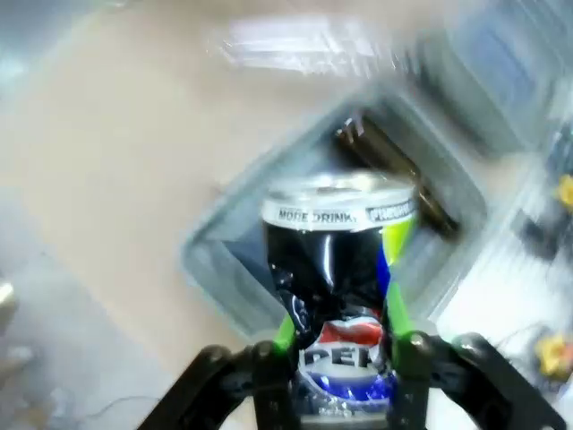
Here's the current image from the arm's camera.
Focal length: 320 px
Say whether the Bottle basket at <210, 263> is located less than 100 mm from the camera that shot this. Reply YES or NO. NO
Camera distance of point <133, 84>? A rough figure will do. ~353 mm
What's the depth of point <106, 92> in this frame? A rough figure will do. ~348 mm
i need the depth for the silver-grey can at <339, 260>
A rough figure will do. ~106 mm
